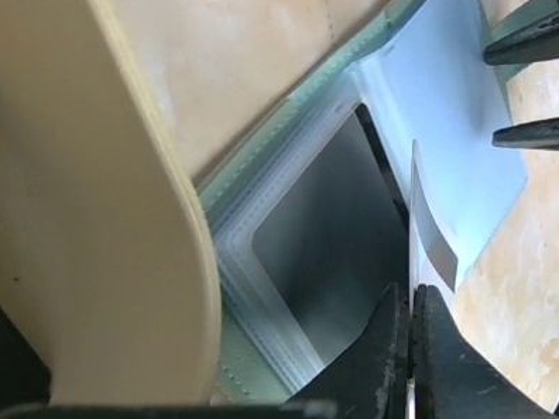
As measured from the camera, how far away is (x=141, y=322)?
3.58 inches

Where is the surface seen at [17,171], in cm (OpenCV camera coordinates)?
(-3.7, -0.5, 9.8)

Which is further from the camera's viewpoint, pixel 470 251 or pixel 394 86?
pixel 470 251

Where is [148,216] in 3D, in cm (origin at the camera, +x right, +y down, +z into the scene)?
(-1.6, 0.1, 8.4)

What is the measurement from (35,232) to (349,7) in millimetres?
103

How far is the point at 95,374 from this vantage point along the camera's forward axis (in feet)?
0.320

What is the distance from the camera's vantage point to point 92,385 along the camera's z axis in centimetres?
9.7

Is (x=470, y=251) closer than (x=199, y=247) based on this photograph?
No

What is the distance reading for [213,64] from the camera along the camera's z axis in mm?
137

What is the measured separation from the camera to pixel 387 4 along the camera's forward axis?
0.176 meters

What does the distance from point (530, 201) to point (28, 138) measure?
0.231m

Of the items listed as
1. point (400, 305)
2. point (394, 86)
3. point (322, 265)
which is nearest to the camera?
point (400, 305)

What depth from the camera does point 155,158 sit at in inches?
3.07

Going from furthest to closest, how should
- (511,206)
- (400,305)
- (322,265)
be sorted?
(511,206) → (322,265) → (400,305)

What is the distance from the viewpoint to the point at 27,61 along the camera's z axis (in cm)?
8.2

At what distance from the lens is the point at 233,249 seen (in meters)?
0.128

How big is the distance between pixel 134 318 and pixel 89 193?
18 mm

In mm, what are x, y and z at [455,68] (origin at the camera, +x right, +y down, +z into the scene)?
(57, -46, 191)

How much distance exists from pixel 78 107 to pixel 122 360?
0.036 meters

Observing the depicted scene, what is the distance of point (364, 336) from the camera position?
4.21 inches

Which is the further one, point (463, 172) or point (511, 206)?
point (511, 206)

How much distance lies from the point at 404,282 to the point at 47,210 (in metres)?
0.103

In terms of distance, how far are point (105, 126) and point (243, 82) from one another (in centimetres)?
6.7
